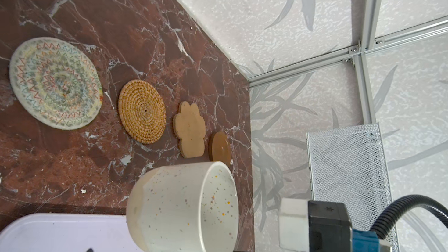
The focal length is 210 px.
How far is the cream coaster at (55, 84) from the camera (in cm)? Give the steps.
Actual span ~ 10.5 cm
Opposite edges: (32, 115), (80, 50)
Apparent span = sqrt((80 - 32)**2 + (115 - 50)**2) = 81 px
Distance from the camera = focal length * actual span / apparent span = 210 * 10.5 / 81 = 27.2 cm
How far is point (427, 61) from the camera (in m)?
0.594
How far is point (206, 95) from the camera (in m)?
0.557
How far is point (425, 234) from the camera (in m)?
0.548
